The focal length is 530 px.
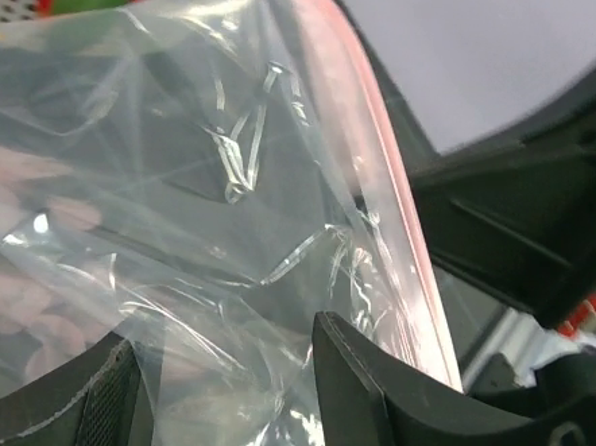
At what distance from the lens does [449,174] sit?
0.626 feet

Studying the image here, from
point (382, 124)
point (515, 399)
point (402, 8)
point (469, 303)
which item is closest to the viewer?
point (382, 124)

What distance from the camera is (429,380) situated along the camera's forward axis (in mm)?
93

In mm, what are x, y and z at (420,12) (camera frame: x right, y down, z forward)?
(157, -273, 723)

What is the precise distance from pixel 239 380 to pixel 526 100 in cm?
61.7

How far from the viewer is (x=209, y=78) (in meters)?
0.203

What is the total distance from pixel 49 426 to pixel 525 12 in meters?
0.713

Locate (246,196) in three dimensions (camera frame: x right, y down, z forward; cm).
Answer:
(-2.0, -1.0, 20.3)

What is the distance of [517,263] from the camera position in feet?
0.665

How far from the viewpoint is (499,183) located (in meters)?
0.190

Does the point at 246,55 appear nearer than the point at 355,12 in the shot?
Yes

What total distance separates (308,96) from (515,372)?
1.676 ft

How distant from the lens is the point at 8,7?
31.7 cm

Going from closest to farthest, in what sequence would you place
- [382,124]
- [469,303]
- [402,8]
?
[382,124], [469,303], [402,8]

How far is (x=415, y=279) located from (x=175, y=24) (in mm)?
128

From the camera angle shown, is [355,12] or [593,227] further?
[355,12]

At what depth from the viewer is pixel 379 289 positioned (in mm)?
179

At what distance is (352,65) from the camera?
0.193 meters

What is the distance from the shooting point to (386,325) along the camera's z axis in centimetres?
17.4

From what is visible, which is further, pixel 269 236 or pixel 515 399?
pixel 515 399

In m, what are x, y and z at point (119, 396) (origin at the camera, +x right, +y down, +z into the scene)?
(-0.033, 0.032, 0.094)

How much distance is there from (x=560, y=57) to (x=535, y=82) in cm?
3.6

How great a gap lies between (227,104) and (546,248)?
0.422 ft
